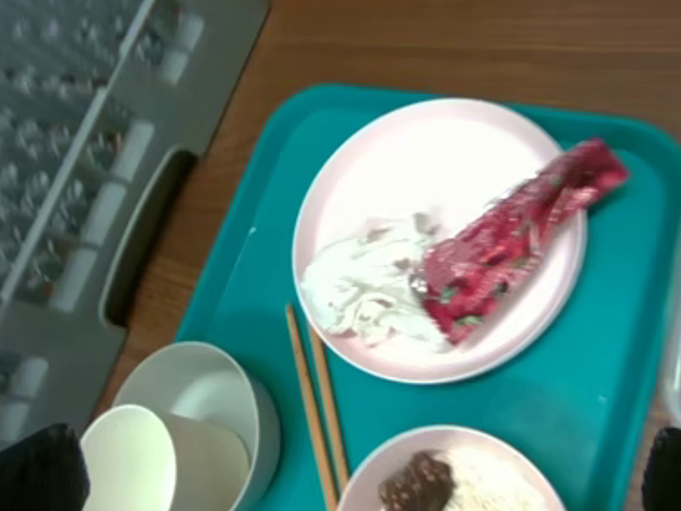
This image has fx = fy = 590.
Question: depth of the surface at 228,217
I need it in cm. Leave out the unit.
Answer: 44.6

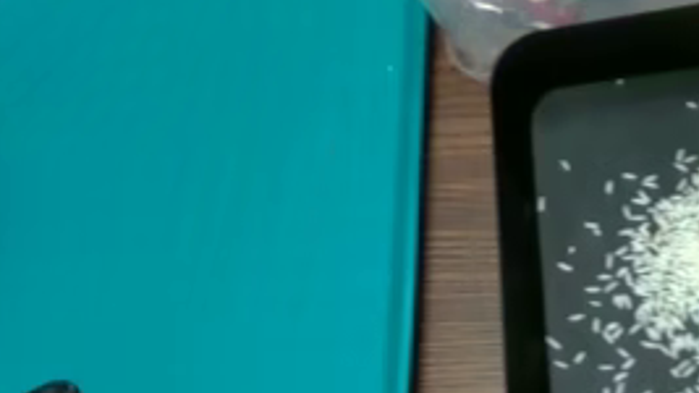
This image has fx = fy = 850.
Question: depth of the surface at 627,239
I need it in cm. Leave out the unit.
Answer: 36.1

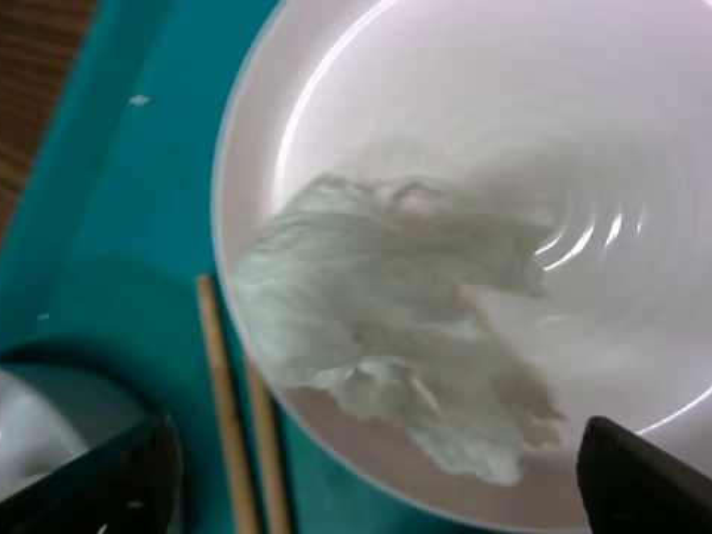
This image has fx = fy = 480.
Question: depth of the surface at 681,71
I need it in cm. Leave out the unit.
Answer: 13.7

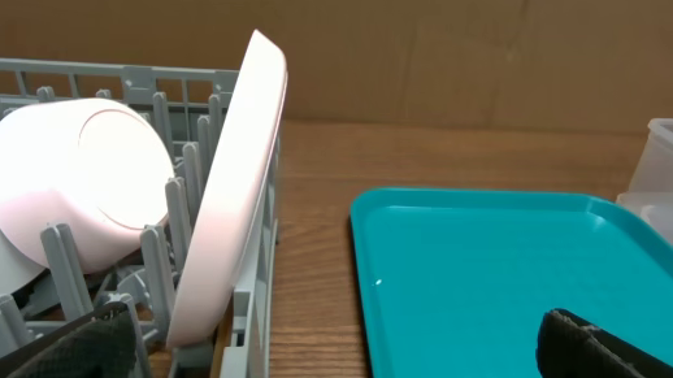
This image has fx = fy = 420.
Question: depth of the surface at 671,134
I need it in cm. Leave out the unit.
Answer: 39.7

